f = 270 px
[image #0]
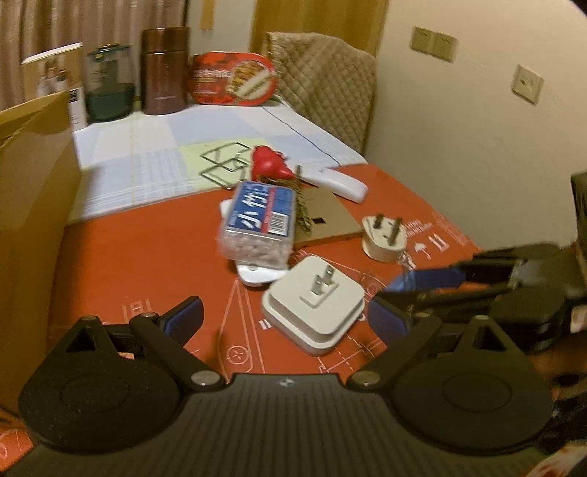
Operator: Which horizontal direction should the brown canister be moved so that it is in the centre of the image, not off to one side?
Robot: right
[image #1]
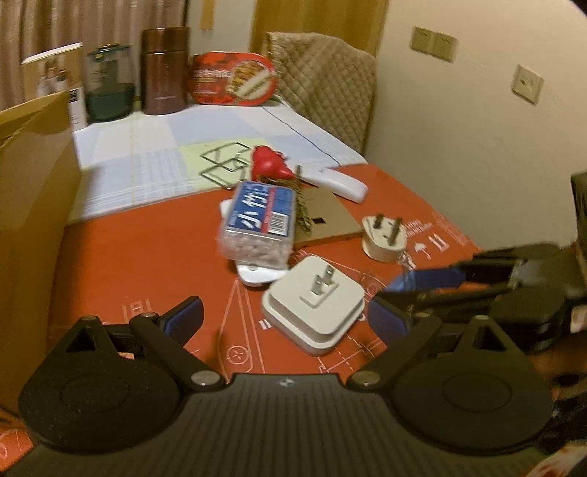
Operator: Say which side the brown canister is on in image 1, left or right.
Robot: left
